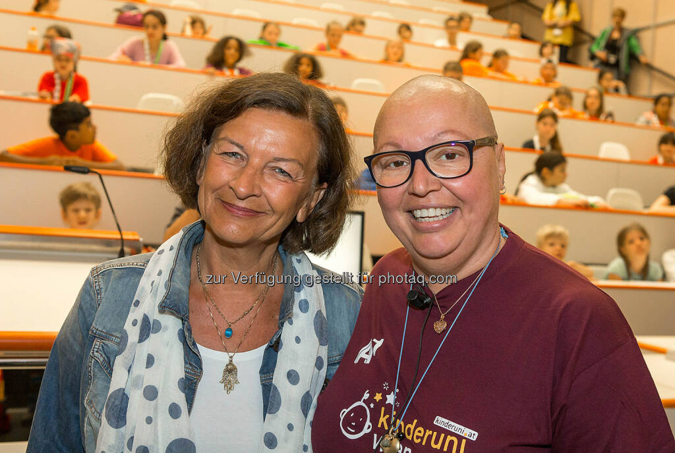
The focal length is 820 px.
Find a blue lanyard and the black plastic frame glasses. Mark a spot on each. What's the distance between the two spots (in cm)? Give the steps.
Blue lanyard: at (442, 342), depth ≈ 88.1 cm
Black plastic frame glasses: at (424, 159), depth ≈ 88.2 cm
Difference across the image ≈ 19.8 cm
Depth difference = 88.2 − 88.1 = 0.1 cm
Total distance = √(difference across the image² + depth difference²) = √(19.8² + 0.1²) = 19.8 cm
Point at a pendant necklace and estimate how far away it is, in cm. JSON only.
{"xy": [231, 367], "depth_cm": 98.3}
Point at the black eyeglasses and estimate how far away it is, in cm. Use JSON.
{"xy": [430, 157], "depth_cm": 88.5}
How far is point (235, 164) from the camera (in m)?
0.989
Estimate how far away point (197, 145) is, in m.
1.055
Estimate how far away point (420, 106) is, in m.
0.884
